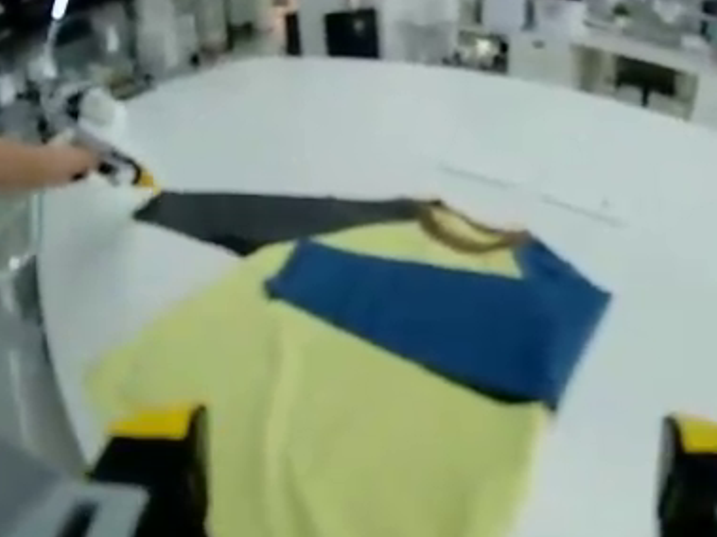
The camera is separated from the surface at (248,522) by 21.7 centimeters.
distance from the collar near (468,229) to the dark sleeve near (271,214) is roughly 25.2 centimeters
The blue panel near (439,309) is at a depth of 34.2 centimeters.
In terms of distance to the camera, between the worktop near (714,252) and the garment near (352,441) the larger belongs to the worktop.
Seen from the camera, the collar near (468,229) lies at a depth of 42.5 centimeters.
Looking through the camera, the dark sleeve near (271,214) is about 50.9 centimeters away.
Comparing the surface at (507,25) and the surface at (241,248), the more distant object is the surface at (507,25).
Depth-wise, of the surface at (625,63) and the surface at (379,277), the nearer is the surface at (379,277).
